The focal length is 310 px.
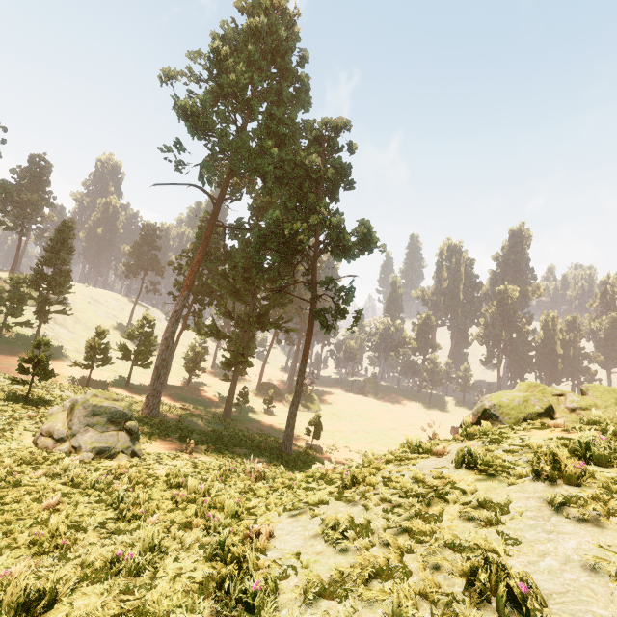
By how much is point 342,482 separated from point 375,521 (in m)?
1.79

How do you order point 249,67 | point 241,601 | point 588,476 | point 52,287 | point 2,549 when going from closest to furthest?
point 241,601 → point 588,476 → point 2,549 → point 249,67 → point 52,287

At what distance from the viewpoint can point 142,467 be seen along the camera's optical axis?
11477 millimetres

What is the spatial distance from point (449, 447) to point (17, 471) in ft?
40.3

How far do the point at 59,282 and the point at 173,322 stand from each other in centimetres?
2342

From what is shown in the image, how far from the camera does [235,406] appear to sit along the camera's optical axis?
4391 centimetres

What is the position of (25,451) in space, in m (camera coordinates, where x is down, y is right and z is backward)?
(4.79, -9.47, -10.33)

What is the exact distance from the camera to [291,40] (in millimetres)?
27562

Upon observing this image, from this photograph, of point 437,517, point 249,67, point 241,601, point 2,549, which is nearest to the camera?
point 241,601

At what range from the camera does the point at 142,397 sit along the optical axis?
33.1 metres

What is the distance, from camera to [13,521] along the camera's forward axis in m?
5.84

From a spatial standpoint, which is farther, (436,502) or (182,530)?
(182,530)

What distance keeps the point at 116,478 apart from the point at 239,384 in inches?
2242

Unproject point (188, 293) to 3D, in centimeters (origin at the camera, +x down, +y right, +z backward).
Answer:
(-135, -1088, -2795)

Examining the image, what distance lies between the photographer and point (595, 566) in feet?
9.10

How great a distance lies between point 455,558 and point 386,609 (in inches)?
43.9

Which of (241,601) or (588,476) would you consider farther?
(588,476)

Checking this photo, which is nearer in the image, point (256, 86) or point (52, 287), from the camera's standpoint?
point (256, 86)

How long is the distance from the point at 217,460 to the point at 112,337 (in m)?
53.6

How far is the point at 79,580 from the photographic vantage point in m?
3.68

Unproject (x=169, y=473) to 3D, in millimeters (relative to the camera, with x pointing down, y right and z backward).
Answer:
(5397, -4547, -10070)

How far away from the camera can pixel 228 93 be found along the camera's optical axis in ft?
83.6

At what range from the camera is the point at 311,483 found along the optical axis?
7.18 metres
